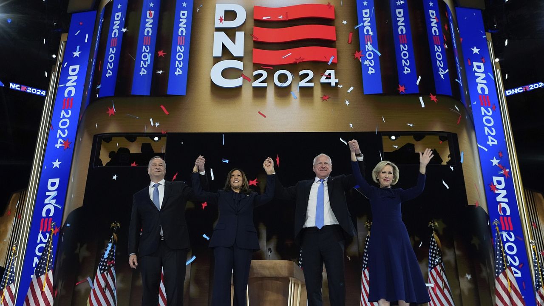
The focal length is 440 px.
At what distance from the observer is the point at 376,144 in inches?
230

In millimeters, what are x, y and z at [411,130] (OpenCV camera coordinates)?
(1867, -305, 5926)

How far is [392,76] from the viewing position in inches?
241

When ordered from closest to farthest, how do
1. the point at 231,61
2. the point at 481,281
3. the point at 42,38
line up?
the point at 481,281 → the point at 231,61 → the point at 42,38

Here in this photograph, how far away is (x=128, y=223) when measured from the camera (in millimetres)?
5562

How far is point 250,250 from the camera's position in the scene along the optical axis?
11.2ft

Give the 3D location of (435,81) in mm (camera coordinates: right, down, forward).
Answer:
(2244, -981, 6051)

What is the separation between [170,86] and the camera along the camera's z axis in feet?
20.1

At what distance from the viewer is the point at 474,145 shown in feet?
19.6

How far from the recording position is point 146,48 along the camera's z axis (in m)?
6.32

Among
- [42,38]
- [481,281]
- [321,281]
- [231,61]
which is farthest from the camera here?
[42,38]

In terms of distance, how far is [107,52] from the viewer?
250 inches

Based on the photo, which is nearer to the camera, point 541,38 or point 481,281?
point 481,281

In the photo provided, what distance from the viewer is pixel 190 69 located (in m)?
6.30

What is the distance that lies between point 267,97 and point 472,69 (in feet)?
10.0

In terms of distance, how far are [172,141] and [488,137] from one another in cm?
429

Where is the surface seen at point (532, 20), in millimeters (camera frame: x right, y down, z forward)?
(4659, -2366, 7895)

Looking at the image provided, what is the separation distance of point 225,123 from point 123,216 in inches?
69.9

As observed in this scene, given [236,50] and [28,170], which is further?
[28,170]

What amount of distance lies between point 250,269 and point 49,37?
664 centimetres

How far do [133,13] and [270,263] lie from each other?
15.4ft

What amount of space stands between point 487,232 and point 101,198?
16.1 feet
